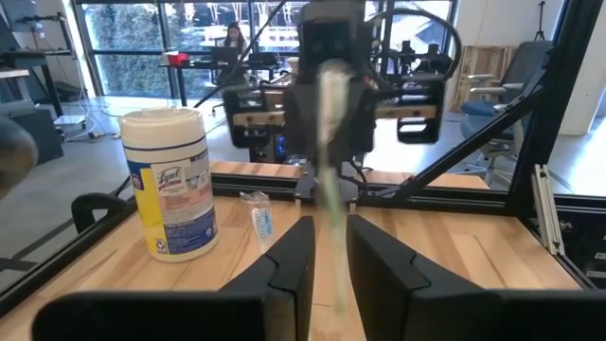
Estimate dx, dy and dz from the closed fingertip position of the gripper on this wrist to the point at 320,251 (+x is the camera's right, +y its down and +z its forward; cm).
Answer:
(1.5, 10.5, 38.0)

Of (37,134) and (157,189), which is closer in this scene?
(157,189)

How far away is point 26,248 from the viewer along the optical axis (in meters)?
1.799

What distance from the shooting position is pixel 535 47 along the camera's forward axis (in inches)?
100.01

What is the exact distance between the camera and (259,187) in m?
0.662

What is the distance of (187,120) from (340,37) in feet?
0.800

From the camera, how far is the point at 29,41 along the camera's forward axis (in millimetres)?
3406

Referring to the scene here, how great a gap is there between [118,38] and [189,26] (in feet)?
3.830

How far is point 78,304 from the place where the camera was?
0.035 meters

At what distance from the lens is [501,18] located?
155.88 inches

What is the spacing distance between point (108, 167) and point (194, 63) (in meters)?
1.884

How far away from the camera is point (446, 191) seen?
24.92 inches

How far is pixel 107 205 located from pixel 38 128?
3.240m

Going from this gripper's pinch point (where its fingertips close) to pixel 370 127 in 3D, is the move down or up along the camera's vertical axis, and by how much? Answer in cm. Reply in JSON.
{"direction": "up", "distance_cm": 5.6}

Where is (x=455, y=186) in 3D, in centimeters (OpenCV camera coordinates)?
(33.6, 2.8, 67.9)

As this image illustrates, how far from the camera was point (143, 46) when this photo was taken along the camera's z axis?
4.631 m

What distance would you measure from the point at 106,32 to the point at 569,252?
19.122 feet

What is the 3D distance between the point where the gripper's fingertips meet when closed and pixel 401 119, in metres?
0.178

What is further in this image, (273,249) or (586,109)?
(586,109)

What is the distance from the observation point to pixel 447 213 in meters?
0.595

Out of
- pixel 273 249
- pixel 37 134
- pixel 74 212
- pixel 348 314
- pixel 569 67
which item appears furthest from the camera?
pixel 37 134

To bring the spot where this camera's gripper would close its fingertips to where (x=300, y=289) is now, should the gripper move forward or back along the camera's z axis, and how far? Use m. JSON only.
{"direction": "back", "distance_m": 0.048}

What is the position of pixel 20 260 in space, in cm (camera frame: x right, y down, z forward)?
(-159.5, 48.5, 170.3)

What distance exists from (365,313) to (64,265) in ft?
1.732

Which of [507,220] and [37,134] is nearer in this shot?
[507,220]

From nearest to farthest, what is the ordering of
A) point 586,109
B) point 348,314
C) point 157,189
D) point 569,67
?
point 348,314 < point 157,189 < point 569,67 < point 586,109

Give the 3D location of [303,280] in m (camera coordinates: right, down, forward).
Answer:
(0.000, 0.023, 0.064)
